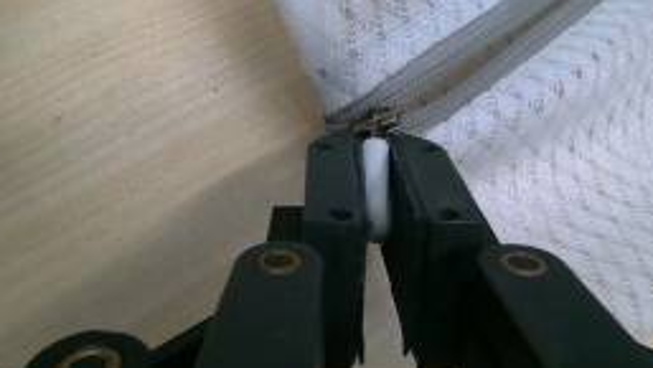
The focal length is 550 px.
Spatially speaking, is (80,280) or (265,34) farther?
(265,34)

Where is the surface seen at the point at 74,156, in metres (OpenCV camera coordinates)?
(-0.050, -0.006, 0.110)

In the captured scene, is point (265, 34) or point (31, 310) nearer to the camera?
point (31, 310)

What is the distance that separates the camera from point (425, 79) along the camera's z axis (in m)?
0.11

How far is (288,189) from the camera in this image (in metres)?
0.12

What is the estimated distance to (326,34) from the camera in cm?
10.5

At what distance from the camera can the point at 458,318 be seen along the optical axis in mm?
78

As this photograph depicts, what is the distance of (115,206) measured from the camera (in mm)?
109

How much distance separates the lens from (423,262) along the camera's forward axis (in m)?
0.08

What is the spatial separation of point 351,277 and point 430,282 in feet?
0.04

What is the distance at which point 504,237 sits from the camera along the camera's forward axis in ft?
0.36

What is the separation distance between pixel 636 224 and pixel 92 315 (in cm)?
11.4

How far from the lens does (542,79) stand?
0.12 meters

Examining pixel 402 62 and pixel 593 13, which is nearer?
pixel 402 62

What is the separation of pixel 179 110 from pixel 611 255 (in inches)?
3.80

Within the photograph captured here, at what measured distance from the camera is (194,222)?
0.11 m

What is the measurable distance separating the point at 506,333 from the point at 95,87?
3.69 inches

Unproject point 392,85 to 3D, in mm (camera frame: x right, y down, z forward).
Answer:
(13, -19, 107)

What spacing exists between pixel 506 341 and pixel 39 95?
0.326ft

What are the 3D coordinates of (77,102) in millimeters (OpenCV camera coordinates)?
(-51, -17, 113)

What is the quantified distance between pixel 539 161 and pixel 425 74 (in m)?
0.03
